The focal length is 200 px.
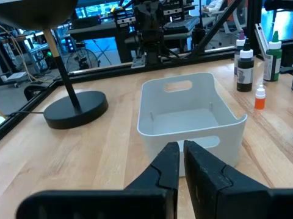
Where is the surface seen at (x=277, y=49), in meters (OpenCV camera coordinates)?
(0.306, -0.141, 0.438)

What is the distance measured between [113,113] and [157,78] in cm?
23.4

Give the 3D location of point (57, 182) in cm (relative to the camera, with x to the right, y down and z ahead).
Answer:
(-13.7, 11.2, 31.2)

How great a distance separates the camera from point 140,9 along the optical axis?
0.518 metres

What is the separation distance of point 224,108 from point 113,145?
20.6 cm

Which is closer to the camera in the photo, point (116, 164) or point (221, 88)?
point (116, 164)

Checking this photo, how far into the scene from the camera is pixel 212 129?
0.232 m

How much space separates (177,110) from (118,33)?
0.833 metres

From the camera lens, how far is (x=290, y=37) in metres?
0.715

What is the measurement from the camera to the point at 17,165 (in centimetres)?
36.9

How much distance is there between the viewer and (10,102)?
2.936m

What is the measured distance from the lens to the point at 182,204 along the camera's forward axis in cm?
23.6

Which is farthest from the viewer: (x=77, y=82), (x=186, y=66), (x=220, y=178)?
(x=77, y=82)

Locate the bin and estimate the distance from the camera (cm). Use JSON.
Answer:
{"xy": [190, 119], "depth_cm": 39.3}

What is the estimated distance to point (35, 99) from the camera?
2.048 feet

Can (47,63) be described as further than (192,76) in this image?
Yes

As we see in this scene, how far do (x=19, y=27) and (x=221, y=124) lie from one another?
16.14 inches

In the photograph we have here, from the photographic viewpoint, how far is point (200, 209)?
0.075 m
